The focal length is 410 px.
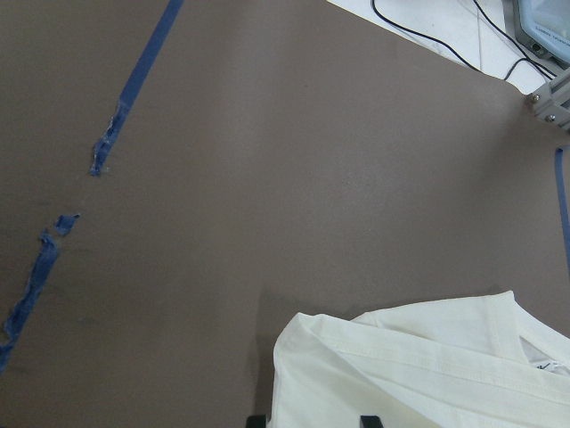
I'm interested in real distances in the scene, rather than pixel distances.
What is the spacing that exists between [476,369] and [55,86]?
13.60 inches

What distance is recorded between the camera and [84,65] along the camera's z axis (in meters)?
0.283

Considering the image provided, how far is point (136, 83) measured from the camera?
292 mm

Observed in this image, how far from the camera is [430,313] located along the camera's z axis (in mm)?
299

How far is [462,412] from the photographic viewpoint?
10.77 inches

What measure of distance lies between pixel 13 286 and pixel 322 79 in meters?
0.273

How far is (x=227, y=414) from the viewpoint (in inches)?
8.97

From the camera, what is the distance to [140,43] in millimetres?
307

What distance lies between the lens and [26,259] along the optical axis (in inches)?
8.83

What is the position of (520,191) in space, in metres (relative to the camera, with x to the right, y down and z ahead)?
(0.221, -0.024, 0.389)

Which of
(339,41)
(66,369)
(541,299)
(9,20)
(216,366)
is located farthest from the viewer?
(339,41)

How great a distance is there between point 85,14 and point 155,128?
105 mm

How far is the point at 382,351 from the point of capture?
267 mm

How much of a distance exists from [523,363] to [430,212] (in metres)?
0.131

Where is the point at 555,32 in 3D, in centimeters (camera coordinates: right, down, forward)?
(46.7, -31.8, 71.2)

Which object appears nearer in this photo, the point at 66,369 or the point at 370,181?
the point at 66,369

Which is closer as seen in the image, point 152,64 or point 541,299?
point 152,64

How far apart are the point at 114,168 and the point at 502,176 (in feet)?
1.106

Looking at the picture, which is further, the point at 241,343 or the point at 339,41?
the point at 339,41

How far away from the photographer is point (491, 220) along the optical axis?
0.360m

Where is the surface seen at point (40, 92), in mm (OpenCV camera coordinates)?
(-157, -80, 265)

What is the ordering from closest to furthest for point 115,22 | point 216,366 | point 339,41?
1. point 216,366
2. point 115,22
3. point 339,41

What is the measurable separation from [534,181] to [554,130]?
0.281 feet
